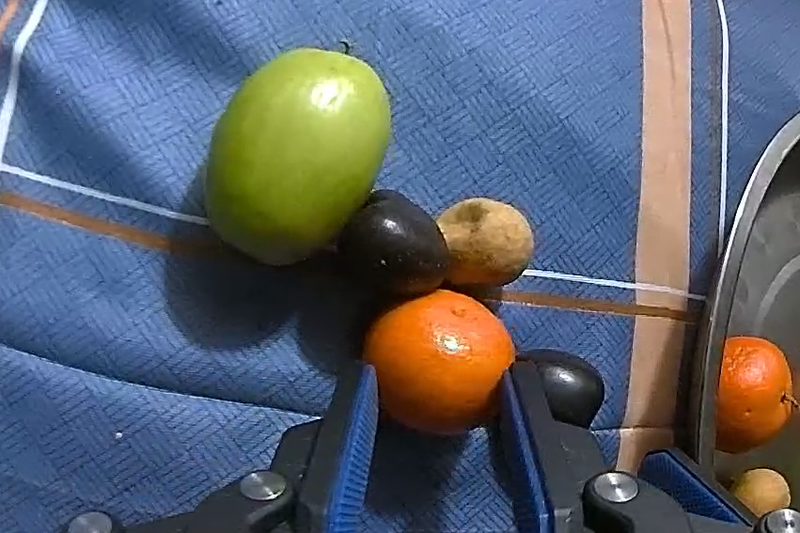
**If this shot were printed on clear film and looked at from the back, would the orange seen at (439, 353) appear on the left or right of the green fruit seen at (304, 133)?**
left

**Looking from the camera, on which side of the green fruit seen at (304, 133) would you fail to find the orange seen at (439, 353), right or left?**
left

